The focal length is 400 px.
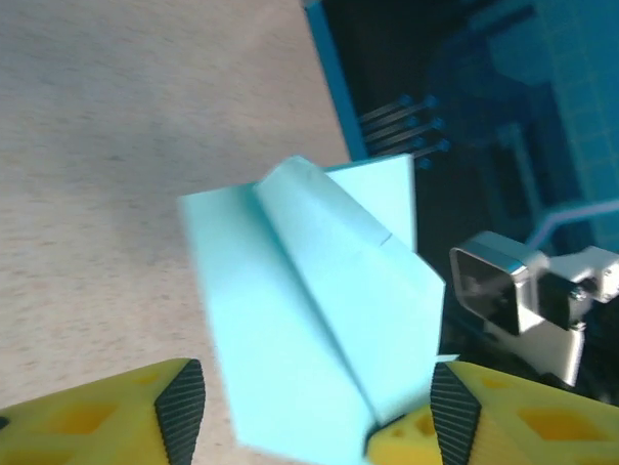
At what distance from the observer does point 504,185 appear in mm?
621

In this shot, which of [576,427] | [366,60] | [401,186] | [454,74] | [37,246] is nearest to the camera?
[576,427]

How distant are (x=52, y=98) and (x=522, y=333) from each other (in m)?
0.37

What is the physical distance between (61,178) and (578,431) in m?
0.35

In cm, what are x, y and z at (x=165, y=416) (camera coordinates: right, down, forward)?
(-2.6, 3.3, 7.2)

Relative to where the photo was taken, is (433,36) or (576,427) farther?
(433,36)

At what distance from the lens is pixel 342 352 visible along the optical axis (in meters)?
0.17

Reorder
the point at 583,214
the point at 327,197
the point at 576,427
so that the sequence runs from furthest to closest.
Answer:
the point at 583,214, the point at 327,197, the point at 576,427

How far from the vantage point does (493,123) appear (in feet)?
2.01

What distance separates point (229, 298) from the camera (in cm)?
14.3

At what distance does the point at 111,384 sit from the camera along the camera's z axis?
7.5cm

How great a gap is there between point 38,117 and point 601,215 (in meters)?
0.68

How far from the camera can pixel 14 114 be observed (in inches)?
11.55

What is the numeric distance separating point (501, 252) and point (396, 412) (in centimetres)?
9.3

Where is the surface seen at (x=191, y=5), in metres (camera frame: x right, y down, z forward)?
(-0.136, -0.263, 0.458)

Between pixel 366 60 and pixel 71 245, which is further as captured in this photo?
pixel 366 60

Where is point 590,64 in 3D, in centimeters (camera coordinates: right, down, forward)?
(38.0, -22.7, 52.8)

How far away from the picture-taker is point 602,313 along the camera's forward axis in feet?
0.75

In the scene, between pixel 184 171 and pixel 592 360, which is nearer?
pixel 592 360

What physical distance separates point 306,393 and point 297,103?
0.49m

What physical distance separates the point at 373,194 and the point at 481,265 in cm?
8.1

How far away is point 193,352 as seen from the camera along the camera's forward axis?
36.6cm

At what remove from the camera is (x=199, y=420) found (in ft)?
0.30
